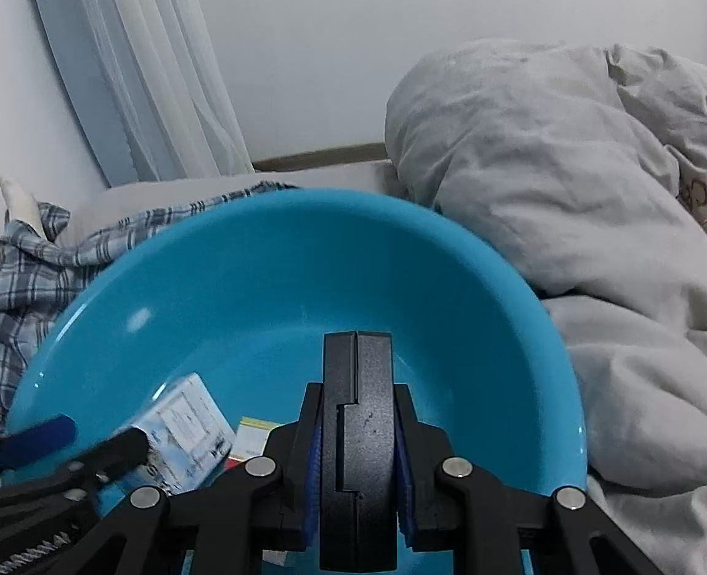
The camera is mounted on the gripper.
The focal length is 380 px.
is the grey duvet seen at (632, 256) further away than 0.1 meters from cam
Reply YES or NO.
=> YES.
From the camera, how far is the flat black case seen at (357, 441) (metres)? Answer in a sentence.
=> The range from the camera to the flat black case seen at (357, 441) is 0.093 meters.
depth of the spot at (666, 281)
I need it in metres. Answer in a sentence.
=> The spot at (666, 281) sits 0.150 meters from the camera.
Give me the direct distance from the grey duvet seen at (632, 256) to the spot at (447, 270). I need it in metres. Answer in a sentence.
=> As the crow flies, the grey duvet seen at (632, 256) to the spot at (447, 270) is 0.107 meters.
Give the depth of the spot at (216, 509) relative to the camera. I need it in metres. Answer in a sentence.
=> The spot at (216, 509) has a depth from the camera of 0.061 meters.
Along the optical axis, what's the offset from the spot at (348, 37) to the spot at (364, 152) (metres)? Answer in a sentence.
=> The depth offset of the spot at (364, 152) relative to the spot at (348, 37) is 0.312 meters.
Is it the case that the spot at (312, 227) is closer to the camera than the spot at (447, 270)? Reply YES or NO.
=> NO.
